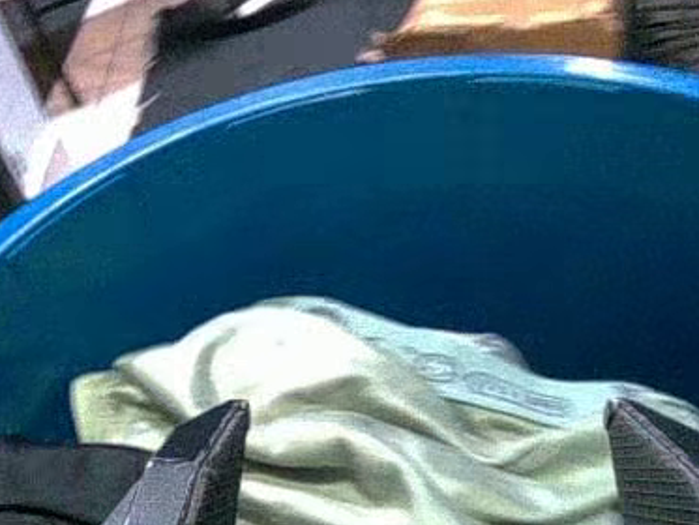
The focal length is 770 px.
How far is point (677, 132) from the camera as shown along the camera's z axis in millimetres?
257

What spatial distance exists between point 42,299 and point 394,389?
0.381ft

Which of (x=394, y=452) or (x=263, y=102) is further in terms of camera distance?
(x=263, y=102)

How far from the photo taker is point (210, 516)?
87mm

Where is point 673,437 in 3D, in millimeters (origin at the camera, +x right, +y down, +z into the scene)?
(40, 22, 94)

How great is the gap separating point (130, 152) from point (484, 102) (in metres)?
0.124

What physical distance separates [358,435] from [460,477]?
0.104 feet

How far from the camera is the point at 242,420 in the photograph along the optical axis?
110mm

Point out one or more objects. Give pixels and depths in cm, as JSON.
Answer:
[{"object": "pale green garment", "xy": [379, 503], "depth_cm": 18.5}]

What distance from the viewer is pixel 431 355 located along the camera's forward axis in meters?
0.259

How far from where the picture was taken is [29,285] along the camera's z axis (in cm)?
24.0

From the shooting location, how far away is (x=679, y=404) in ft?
0.793

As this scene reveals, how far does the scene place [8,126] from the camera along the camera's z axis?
1042 millimetres

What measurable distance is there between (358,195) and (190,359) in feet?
0.306

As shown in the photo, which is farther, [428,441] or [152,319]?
[152,319]

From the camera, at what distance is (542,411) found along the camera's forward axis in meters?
0.242

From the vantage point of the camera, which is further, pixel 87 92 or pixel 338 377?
pixel 87 92

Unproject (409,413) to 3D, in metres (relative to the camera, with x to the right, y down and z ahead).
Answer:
(0.018, 0.046, 0.228)
